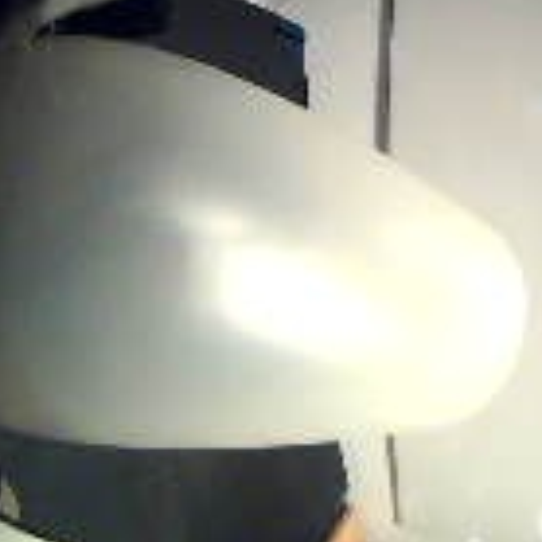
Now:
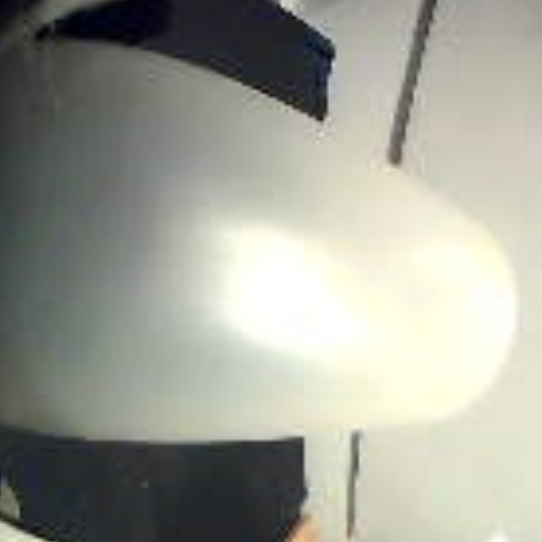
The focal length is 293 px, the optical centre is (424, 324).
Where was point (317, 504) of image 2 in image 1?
[361, 497]
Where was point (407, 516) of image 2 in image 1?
[451, 500]
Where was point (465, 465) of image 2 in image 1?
[505, 440]
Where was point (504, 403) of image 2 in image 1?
[537, 368]
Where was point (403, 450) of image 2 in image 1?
[439, 431]
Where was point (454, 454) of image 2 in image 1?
[491, 429]
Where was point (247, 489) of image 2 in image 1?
[286, 486]
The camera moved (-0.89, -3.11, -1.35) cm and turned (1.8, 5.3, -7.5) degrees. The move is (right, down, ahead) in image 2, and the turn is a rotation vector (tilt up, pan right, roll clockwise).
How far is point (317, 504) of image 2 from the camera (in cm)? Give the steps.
In image 1: (361, 497)
Lens distortion: too large to triangulate
Estimated depth ~ 80.0 cm
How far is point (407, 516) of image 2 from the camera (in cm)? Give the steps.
In image 1: (451, 500)
Lens distortion: too large to triangulate
Estimated depth ~ 72.1 cm
